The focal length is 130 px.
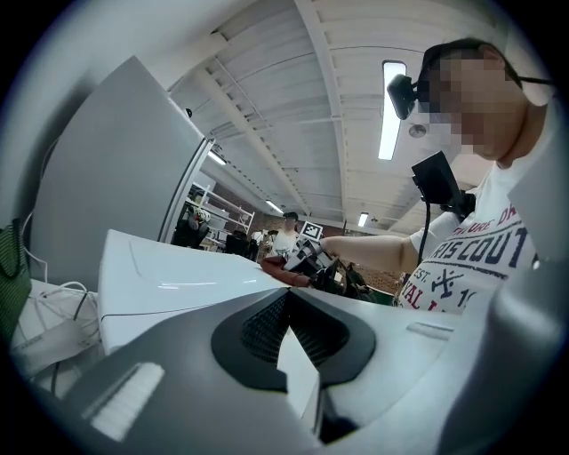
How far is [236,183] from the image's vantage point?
433.6cm

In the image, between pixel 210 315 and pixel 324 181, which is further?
pixel 324 181

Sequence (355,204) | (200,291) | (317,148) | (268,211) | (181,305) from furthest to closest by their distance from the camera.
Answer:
(268,211) > (355,204) > (317,148) > (200,291) > (181,305)

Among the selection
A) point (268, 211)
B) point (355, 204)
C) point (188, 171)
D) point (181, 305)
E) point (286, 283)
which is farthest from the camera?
point (268, 211)

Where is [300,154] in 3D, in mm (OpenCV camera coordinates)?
(298, -1428, 2502)

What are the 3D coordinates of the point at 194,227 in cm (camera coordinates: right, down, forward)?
(-127.4, 2.6, 167.5)

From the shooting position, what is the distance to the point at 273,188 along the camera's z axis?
448.1 cm

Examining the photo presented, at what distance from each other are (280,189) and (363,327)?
4527 mm

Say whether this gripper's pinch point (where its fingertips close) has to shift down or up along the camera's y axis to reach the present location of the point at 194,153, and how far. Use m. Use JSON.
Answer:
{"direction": "up", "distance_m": 0.396}

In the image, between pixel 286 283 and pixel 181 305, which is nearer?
pixel 181 305

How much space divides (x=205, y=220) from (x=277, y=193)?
10.560 feet

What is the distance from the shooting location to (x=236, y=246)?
2869mm

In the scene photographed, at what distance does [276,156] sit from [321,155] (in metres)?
0.996

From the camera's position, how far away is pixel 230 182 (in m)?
4.222

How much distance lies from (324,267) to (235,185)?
4584 mm

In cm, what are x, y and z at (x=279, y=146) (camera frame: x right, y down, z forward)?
(-11.0, -156.5, 242.8)

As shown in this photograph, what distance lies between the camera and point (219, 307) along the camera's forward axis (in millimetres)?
71

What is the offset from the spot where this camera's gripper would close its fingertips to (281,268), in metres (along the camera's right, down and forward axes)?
(-0.020, 0.083, 0.297)

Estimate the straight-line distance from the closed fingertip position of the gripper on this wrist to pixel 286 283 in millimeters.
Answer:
295

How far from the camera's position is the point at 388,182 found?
2332 mm

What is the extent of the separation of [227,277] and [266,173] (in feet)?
12.276

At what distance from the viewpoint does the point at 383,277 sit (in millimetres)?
3795

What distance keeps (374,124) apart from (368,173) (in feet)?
3.759

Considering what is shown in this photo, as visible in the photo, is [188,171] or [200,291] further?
[188,171]

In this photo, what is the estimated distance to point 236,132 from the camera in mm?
2278

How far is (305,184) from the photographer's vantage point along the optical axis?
365.5 cm

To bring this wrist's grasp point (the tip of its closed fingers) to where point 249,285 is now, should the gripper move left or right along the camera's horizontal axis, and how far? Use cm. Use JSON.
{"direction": "left", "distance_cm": 7.9}
